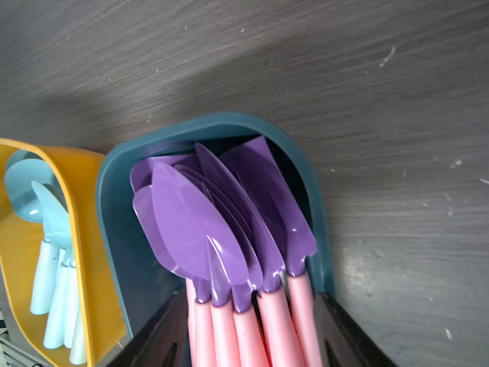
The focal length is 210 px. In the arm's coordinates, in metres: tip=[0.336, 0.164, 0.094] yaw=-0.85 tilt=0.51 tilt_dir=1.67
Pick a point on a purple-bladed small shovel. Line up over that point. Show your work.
Purple-bladed small shovel: pixel (270, 185)
Where the gripper would land: (279, 263)
Offset right in the image ≈ -0.009 m
Offset up in the image ≈ 0.044 m
Image right, in the arm's axes = (cos(yaw), sin(yaw)) = (cos(-0.85), sin(-0.85)) = (0.660, -0.751)
Image up, in the arm's axes = (-sin(yaw), cos(yaw)) = (0.751, 0.660)
Move = offset right × image right + offset up × image up = -0.009 × (0.660, -0.751) + 0.044 × (0.751, 0.660) = (0.027, 0.036) m
Goal = tip + move = (0.336, 0.164) + (0.027, 0.036) = (0.363, 0.200) m
Distance to move = √(0.027² + 0.036²) = 0.045 m
Lined up before moving (within 0.02 m)? 0.045 ≥ 0.02, so no
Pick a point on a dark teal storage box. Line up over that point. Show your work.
Dark teal storage box: pixel (146, 283)
Where the gripper would land: (279, 263)
Offset right in the image ≈ -0.116 m
Offset up in the image ≈ -0.043 m
Image right, in the arm's axes = (cos(yaw), sin(yaw)) = (cos(-0.85), sin(-0.85)) = (0.660, -0.751)
Image up, in the arm's axes = (-sin(yaw), cos(yaw)) = (0.751, 0.660)
Move = offset right × image right + offset up × image up = -0.116 × (0.660, -0.751) + (-0.043) × (0.751, 0.660) = (-0.109, 0.059) m
Goal = tip + move = (0.336, 0.164) + (-0.109, 0.059) = (0.227, 0.223) m
Distance to move = √((-0.109)² + 0.059²) = 0.124 m
Lined up before moving (within 0.02 m)? 0.124 ≥ 0.02, so no
